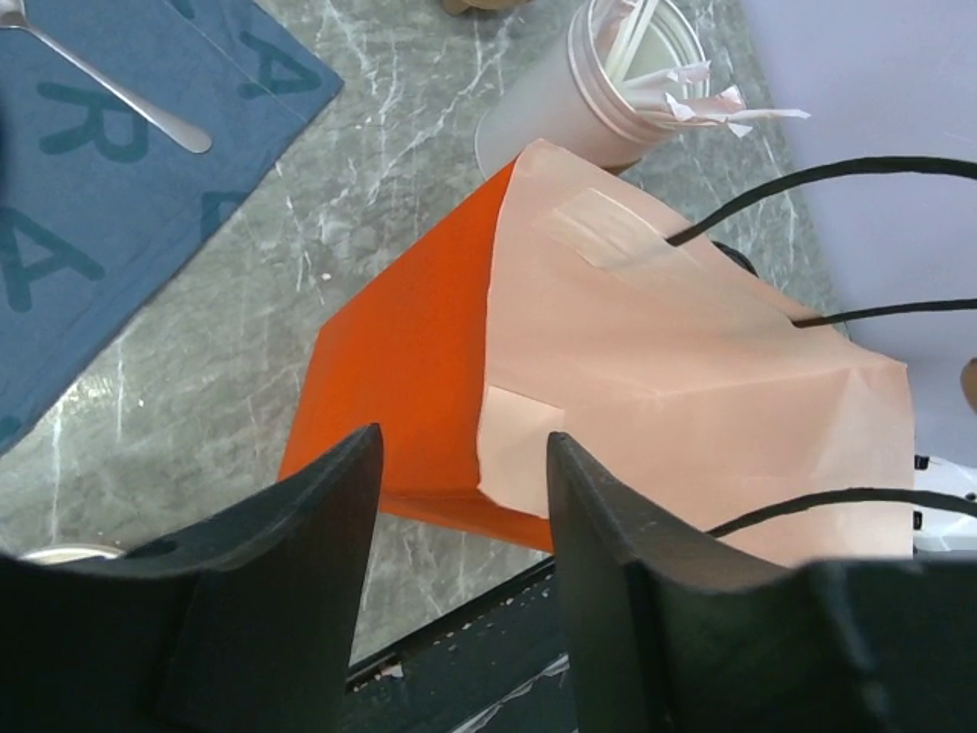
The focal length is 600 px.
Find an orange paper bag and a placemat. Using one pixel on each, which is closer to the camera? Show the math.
Orange paper bag: at (544, 313), depth ≈ 17.9 cm
Placemat: at (110, 206), depth ≈ 35.9 cm
Compare the depths: 17.9 < 35.9
Closer: orange paper bag
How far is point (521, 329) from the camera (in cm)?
17.2
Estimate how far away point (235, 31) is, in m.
0.412
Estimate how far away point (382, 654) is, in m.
0.403
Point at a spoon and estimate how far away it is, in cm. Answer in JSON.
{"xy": [188, 136], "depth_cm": 38.7}
